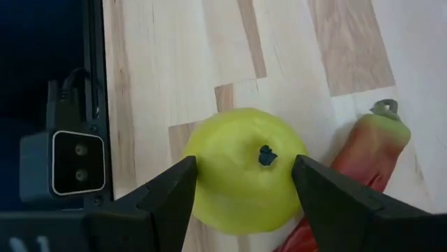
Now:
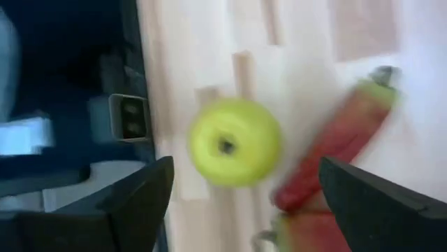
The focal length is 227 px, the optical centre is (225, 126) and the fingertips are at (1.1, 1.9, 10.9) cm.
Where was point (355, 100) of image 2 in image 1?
[363, 134]
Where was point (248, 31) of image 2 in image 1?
[232, 61]
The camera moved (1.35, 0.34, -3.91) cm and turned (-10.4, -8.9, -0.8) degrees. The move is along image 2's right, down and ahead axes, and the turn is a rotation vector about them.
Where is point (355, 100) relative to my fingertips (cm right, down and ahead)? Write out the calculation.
Same point in image 1: (363, 134)
Lens distortion: small
Corrected for the turn = (363, 134) rotated by (10.4, 8.9, 0.8) degrees = (419, 93)
Shift in x = 419 - 355 = 64 px
Pixels from centre = 419 - 225 = 194 px
Depth = (focal length * move right - pixels from centre * move ahead) / shift = (227 * 1.35 - 194 * (-3.91)) / 64 = (306.45 - (-758.54)) / 64 = 1064.99 / 64 = 16.6 cm
Right of the camera: about 9.7 cm
Down from the camera: about -2.0 cm
From the fingertips = (right, down, depth) - fingertips = (9.7, -2.0, 16.6) - (1.1, 1.9, 10.9) = (8.6, -3.9, 5.7) cm
Between the fingers? no
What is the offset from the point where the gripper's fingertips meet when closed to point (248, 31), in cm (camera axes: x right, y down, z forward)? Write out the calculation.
Same point in image 1: (232, 61)
Lens distortion: small
Corrected for the turn = (232, 61) rotated by (10.4, 8.9, 0.8) degrees = (271, 12)
Shift in x = 271 - 248 = 23 px
Pixels from centre = 271 - 225 = 46 px
Depth = (focal length * move right - pixels from centre * move ahead) / shift = (227 * 1.35 - 46 * (-3.91)) / 23 = (306.45 - (-179.86)) / 23 = 486.31 / 23 = 21.1 cm
Right of the camera = (x - centre x) * depth / focal length = (248 - 225) * 21.1 / 227 = 2.1 cm
Down from the camera = (y - centre y) * depth / focal length = (31 - 126) * 21.1 / 227 = -8.8 cm
From the fingertips = (right, down, depth) - fingertips = (2.1, -8.8, 21.1) - (1.1, 1.9, 10.9) = (1.0, -10.7, 10.2) cm
Between the fingers? no
